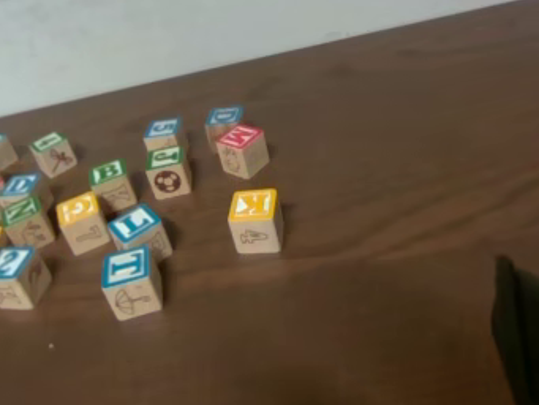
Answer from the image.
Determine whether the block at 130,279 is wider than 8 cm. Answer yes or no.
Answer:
no
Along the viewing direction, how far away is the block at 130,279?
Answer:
30.5 cm
